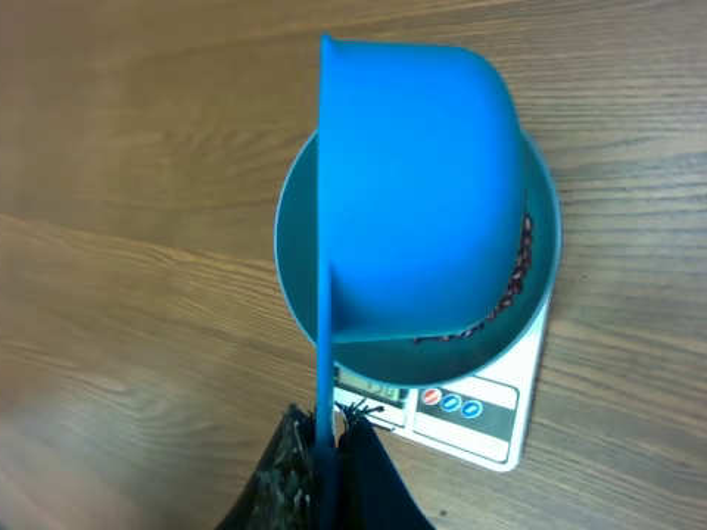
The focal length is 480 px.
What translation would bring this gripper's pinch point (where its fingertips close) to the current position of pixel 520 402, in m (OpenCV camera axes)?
(0.111, 0.054, 0.216)

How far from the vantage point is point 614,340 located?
304mm

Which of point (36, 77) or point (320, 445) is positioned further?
point (36, 77)

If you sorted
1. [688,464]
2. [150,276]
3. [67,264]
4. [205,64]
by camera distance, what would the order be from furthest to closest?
1. [67,264]
2. [150,276]
3. [205,64]
4. [688,464]

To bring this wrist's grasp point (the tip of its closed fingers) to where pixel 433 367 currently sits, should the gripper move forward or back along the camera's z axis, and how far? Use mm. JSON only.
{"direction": "forward", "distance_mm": 184}

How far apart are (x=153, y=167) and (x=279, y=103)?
17.4cm

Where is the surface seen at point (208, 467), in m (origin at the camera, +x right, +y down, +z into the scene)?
(-0.143, 0.200, 0.466)

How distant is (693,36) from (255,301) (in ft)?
1.22

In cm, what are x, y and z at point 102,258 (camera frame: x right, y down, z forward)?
(-29.7, -0.8, 55.4)

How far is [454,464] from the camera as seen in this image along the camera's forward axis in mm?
351

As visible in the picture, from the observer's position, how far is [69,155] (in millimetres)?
590

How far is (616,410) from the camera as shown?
0.30 meters

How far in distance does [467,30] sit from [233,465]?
42.7 centimetres

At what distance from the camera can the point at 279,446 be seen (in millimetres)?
76

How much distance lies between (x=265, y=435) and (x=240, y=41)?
0.37 m

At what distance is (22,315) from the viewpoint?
0.64 m

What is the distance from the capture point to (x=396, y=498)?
2.42 inches

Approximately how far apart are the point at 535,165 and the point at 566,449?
0.20 metres

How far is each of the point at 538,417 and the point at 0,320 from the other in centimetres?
71.4

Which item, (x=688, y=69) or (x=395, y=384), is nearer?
(x=395, y=384)

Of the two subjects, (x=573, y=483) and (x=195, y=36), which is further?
(x=195, y=36)

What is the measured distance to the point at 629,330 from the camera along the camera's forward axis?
11.83 inches

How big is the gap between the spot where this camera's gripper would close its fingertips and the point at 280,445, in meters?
0.02

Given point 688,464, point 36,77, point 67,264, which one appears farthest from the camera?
point 36,77

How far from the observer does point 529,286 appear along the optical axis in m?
0.28

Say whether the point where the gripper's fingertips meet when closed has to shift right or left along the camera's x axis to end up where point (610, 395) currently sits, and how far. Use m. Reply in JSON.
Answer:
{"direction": "right", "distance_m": 0.165}

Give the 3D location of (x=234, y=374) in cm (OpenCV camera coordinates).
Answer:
(-11.3, 10.4, 45.1)
